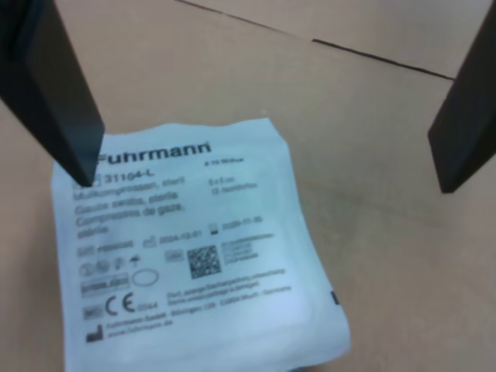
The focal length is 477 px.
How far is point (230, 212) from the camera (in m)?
0.14
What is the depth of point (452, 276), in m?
0.17
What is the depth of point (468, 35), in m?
0.23
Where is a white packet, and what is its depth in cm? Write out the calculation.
Location: (197, 256)
Endpoints: (58, 260), (311, 241)
Size in the image = sqrt((311 - 58)^2 + (260 - 241)^2) = 254 px
Physical size: about 7.0 cm
Depth = focal length * physical size / size in the image = 477 * 7.0 / 254 = 13.1 cm
